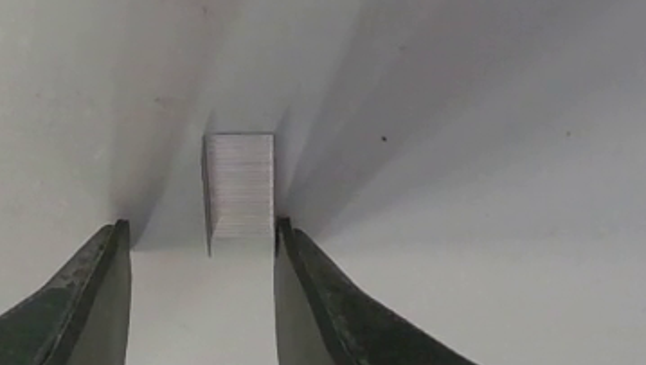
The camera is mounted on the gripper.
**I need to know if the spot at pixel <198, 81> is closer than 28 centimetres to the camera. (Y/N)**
Y

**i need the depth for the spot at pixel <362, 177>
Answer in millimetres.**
143 millimetres

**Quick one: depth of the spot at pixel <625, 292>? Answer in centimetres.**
17.1 centimetres

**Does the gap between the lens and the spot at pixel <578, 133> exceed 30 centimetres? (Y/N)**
N

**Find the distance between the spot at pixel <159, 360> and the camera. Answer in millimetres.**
181 millimetres

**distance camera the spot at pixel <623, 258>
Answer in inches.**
6.4 inches

